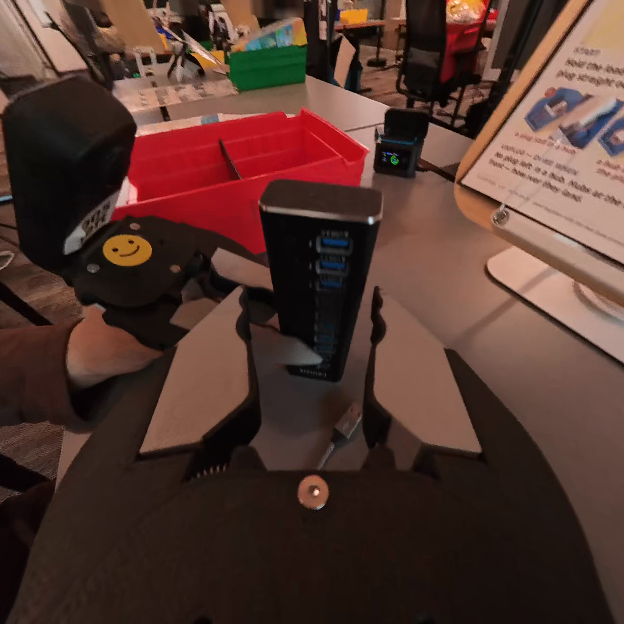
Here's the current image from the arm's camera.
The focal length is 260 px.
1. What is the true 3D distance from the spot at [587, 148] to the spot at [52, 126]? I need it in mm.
The distance is about 318 millimetres.
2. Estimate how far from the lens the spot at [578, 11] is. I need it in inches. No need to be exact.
Roughly 8 inches.
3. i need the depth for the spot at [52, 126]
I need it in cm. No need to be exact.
Depth: 9 centimetres.
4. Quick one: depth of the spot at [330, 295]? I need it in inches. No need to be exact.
Estimated at 5 inches.
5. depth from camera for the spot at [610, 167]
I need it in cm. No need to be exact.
Its depth is about 19 centimetres.
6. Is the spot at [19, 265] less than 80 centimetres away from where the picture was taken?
No
